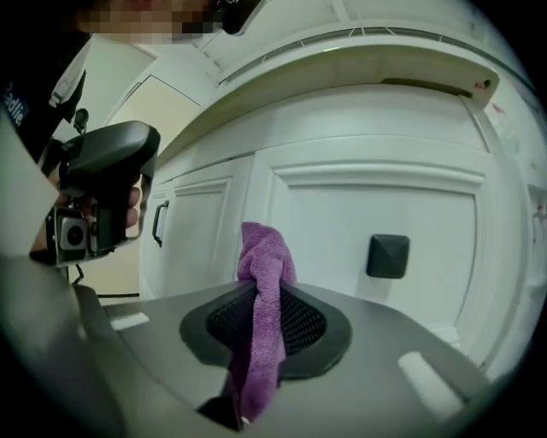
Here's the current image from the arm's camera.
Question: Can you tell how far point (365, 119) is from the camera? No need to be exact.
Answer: Estimated at 10 cm.

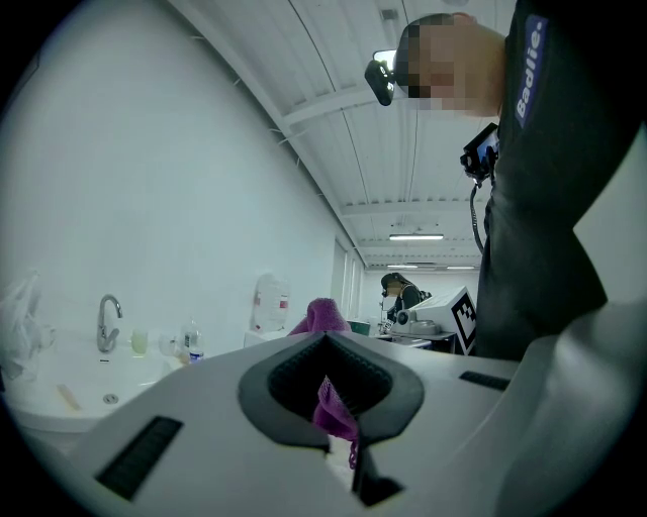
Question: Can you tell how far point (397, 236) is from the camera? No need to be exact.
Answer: Estimated at 386 cm.

